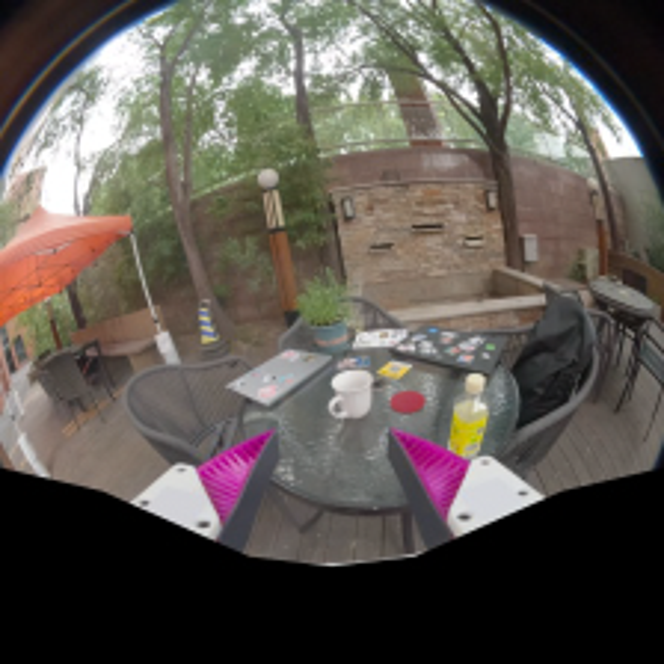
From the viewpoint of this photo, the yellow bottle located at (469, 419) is 38 centimeters away.
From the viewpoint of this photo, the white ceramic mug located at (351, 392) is 56 centimeters away.
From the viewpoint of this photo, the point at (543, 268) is 332 centimeters away.
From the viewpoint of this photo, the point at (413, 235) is 343 centimeters away.
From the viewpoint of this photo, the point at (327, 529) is 112 centimeters away.
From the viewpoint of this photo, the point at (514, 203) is 293 centimeters away.
